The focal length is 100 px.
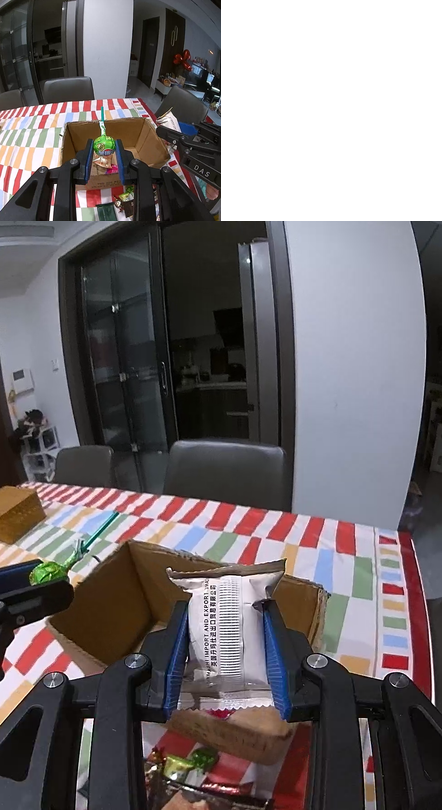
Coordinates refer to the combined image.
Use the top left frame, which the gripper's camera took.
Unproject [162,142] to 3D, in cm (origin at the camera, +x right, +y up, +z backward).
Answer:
(13.1, -7.7, -22.6)

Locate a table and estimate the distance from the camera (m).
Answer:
(25, 135), 0.367 m

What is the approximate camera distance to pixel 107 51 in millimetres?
1152

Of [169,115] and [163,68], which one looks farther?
[163,68]

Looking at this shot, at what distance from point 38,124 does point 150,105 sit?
204.1cm

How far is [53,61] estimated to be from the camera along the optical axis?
2662mm

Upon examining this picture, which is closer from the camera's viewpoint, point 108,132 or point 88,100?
point 108,132

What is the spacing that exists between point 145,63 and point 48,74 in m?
3.107

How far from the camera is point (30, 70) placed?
110.0 centimetres

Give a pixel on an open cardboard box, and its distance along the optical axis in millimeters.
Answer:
(153,135), 265 millimeters

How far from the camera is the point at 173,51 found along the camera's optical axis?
1868 mm

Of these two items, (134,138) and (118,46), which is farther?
(118,46)

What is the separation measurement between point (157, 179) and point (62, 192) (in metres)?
0.068

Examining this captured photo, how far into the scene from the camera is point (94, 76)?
4.304 ft

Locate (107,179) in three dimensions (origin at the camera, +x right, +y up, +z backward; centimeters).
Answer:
(-0.4, -13.4, -17.4)

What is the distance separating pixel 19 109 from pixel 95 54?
3.353ft

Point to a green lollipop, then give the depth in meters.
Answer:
[104,145], 0.108 meters

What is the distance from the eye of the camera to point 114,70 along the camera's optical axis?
131.6cm

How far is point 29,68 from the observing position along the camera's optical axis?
109.9 cm

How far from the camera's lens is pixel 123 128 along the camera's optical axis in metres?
0.308
